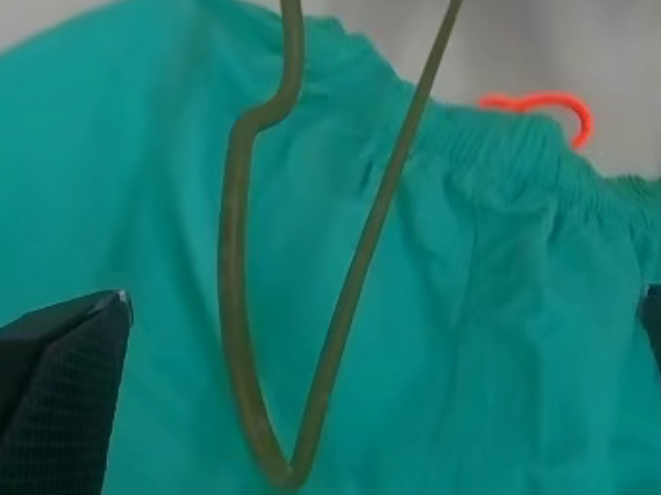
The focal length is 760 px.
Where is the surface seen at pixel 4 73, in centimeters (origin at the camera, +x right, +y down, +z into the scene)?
(-10.2, -5.5, 23.3)

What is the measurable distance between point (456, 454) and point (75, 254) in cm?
12.0

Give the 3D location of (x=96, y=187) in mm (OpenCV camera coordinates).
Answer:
(-69, -18, 221)

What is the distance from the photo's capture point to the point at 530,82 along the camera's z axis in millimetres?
331

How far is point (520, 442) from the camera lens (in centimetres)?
20.8

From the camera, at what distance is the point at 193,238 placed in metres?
0.21

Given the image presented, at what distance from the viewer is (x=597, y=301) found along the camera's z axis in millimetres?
240

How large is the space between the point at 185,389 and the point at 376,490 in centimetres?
5.5

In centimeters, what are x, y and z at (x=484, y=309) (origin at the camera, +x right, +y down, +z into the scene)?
(4.7, 1.9, 22.8)

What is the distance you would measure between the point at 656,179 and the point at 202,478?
0.23 meters

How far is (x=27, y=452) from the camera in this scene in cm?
7.0

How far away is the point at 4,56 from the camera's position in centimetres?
23.5

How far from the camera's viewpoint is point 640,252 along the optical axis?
25.9cm

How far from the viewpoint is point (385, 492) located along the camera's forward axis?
0.636 feet

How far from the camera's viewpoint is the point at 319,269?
22.1cm

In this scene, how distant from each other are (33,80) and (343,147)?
0.10 metres

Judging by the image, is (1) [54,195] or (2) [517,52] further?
(2) [517,52]

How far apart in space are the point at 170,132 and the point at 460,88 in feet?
0.45

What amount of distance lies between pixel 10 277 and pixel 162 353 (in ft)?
0.16

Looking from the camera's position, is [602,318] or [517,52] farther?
[517,52]

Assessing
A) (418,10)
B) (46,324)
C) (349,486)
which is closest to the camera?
(46,324)

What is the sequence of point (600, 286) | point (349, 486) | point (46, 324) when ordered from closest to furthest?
point (46, 324)
point (349, 486)
point (600, 286)
